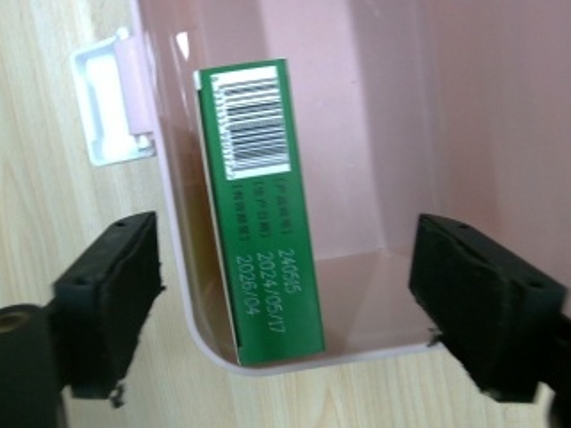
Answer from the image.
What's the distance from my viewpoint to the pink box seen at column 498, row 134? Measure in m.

0.207 m

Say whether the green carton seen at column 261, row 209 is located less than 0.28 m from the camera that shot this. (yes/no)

yes

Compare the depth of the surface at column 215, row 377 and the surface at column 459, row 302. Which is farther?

the surface at column 215, row 377

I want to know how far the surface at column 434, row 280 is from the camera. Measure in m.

0.093 m

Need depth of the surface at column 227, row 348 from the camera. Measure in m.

0.144 m

